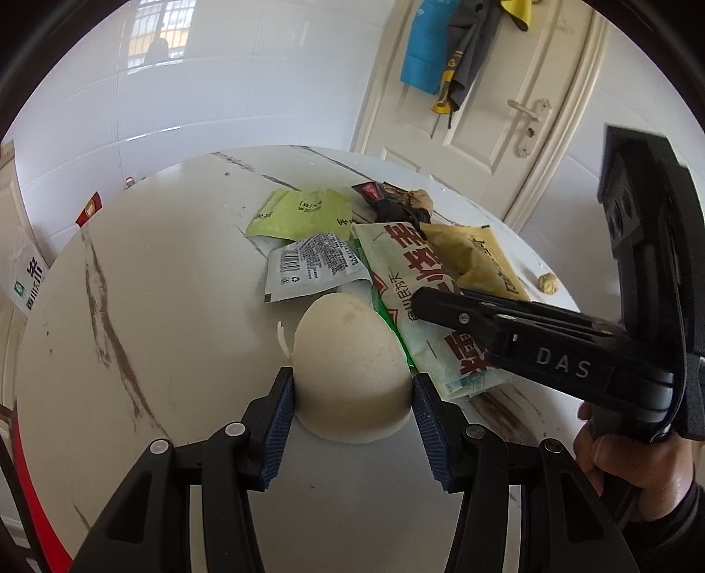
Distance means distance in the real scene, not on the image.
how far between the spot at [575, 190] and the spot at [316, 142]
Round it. 48 inches
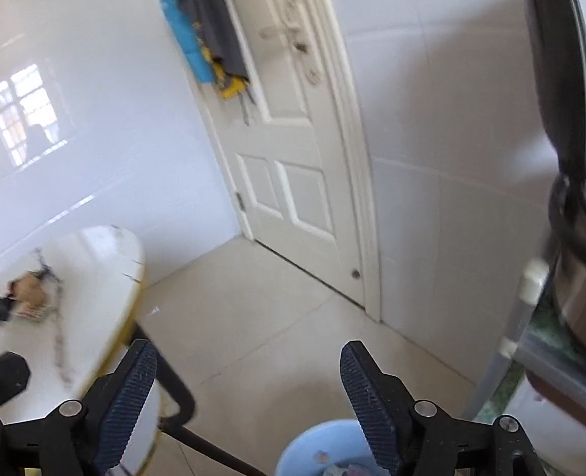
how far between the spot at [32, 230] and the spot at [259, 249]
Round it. 47 inches
